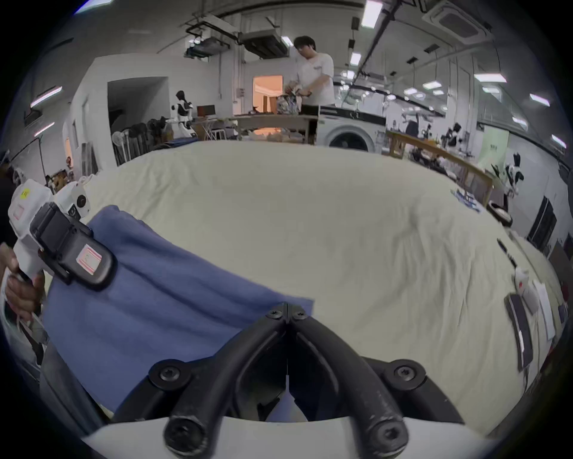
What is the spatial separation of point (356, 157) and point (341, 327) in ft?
2.42

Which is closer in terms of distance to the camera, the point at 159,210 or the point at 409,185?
the point at 159,210

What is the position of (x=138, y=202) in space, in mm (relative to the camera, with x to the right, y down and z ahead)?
(-353, -64, 301)

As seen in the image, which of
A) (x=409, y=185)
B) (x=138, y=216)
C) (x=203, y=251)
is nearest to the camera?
(x=203, y=251)

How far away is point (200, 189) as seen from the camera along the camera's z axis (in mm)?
355

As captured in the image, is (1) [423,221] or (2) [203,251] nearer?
(2) [203,251]

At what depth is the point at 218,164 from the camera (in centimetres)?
50.6

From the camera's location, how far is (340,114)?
45.75 inches

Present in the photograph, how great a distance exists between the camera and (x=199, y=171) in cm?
45.5

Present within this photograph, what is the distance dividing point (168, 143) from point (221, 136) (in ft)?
12.43

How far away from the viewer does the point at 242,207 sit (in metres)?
0.30

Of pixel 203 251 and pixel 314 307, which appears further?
pixel 203 251

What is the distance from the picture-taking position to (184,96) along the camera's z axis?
2535 mm

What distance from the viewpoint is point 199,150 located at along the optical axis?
714 mm

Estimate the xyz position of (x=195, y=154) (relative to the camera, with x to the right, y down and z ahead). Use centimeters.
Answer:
(-40.2, -33.0, 63.6)

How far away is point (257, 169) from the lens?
465 mm

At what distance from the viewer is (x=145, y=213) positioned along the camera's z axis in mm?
273

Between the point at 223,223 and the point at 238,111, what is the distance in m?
6.78

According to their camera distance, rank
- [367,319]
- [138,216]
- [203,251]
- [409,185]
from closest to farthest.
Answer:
[367,319] < [203,251] < [138,216] < [409,185]

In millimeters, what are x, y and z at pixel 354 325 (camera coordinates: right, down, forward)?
(68, 95, 142)

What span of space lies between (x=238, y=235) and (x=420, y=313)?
0.853ft

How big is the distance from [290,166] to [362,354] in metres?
0.49

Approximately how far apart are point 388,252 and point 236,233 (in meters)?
0.23
